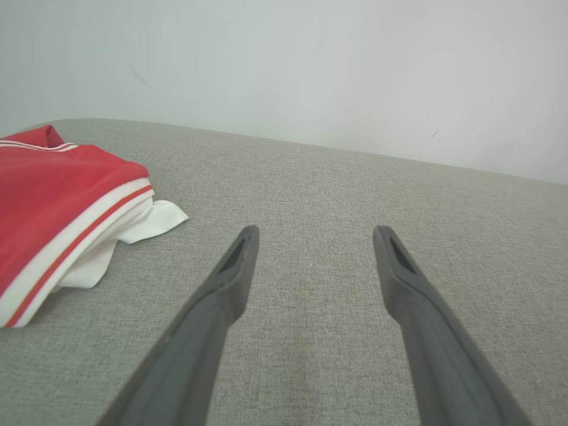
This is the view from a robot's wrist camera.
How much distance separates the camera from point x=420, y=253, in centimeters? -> Estimated at 22.8cm.
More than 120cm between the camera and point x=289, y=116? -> no
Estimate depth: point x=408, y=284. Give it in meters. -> Somewhere near 0.073m.
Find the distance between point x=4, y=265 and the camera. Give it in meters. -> Around 0.151m.
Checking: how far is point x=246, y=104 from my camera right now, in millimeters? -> Around 524mm.
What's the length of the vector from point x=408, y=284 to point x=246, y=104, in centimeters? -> I get 51.0cm.
